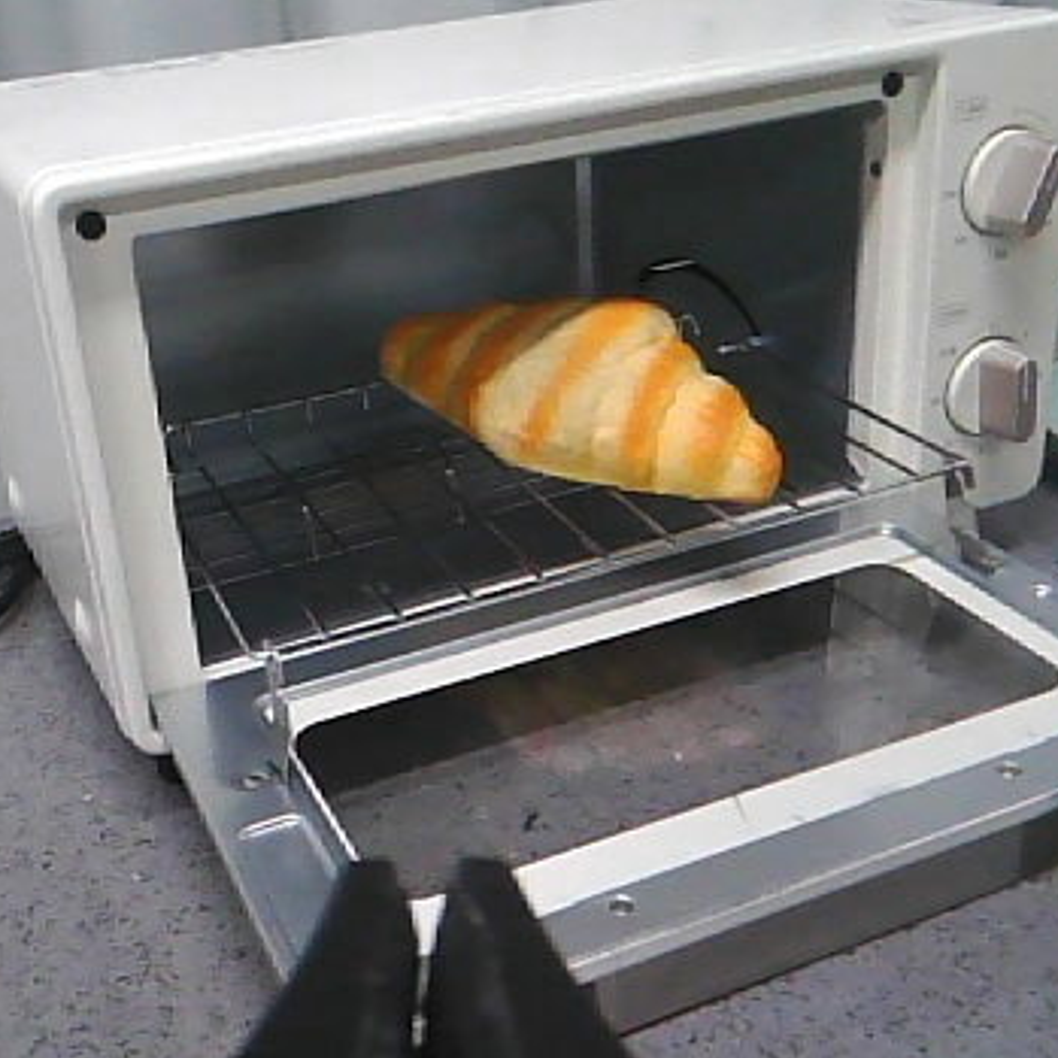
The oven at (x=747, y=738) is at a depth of 48.5 centimeters.
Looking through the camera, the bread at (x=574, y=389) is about 47.4 centimeters away.
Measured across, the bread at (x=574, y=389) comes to 6.0 centimeters.
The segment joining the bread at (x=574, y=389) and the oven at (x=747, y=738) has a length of 12.6 centimeters.
